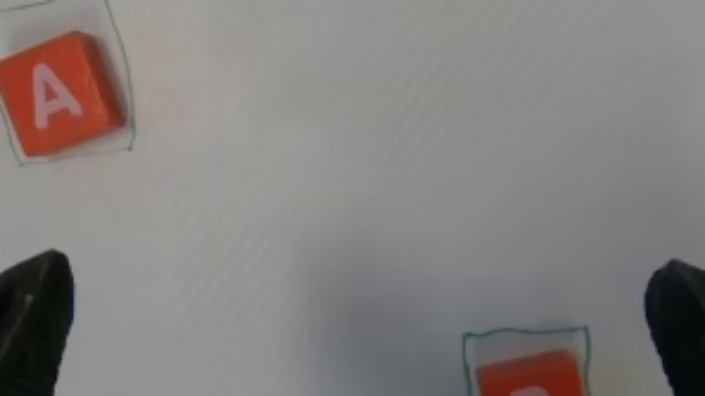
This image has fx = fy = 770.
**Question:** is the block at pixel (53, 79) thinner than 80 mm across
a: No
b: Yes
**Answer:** b: Yes

